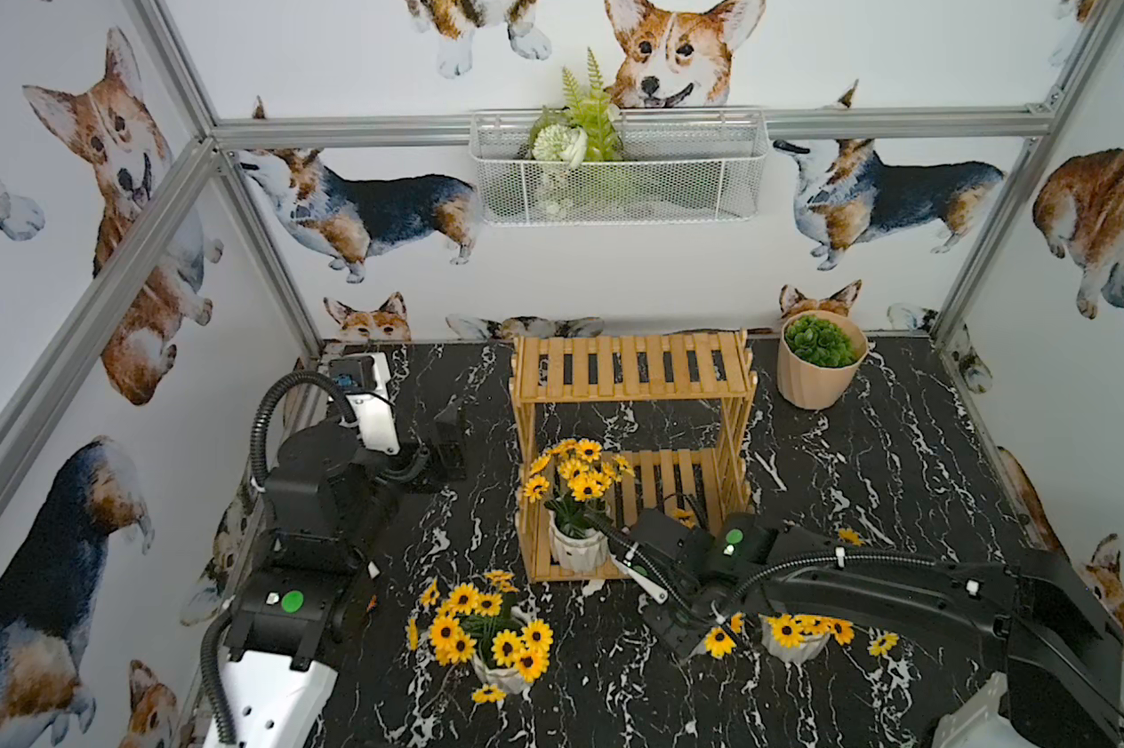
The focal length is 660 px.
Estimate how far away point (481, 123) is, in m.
0.938
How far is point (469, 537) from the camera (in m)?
0.982
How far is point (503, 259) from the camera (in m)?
1.146
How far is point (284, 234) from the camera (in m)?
1.085
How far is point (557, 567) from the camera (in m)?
0.925
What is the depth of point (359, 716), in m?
0.831
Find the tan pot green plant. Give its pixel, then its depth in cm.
(820, 353), 106.4 cm
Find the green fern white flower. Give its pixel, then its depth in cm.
(583, 130), 83.4 cm
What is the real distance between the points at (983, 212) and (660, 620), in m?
0.863
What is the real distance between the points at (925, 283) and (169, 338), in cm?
119.9
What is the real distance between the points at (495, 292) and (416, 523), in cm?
44.4
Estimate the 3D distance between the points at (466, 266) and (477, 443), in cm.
30.8
